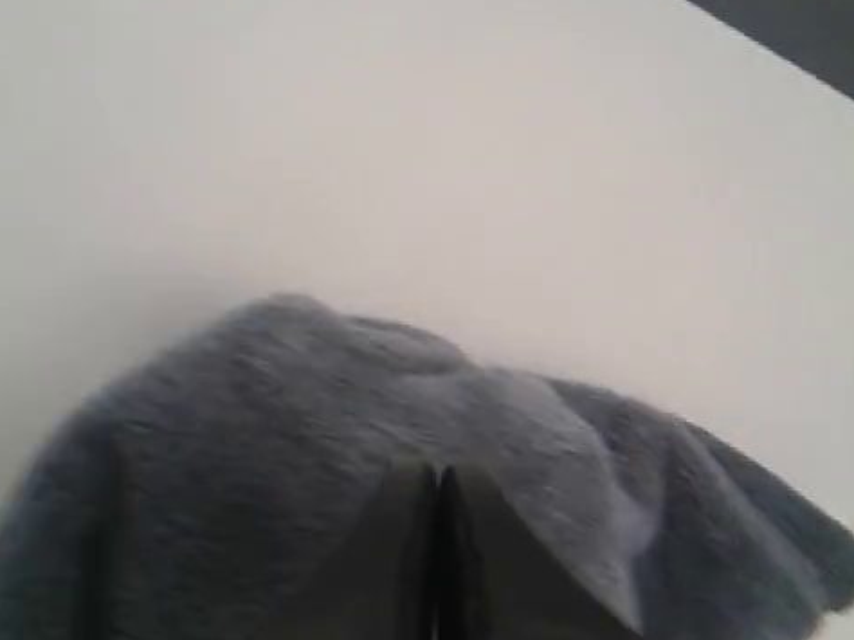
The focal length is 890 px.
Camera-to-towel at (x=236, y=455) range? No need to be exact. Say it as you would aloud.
eighteen centimetres

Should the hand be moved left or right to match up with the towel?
left

